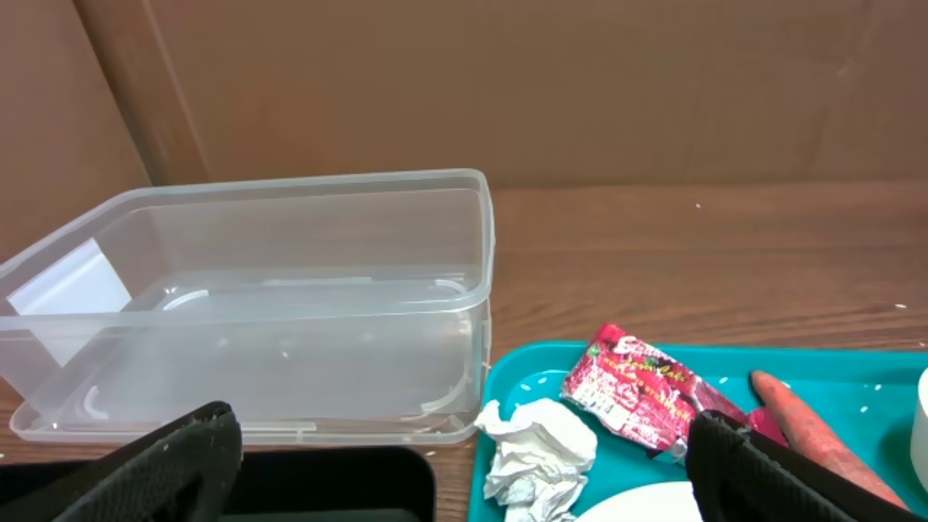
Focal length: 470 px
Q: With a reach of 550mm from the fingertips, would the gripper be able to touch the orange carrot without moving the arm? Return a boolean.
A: True
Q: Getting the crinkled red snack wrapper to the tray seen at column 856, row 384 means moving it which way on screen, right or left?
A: Right
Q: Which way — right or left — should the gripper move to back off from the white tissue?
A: Left
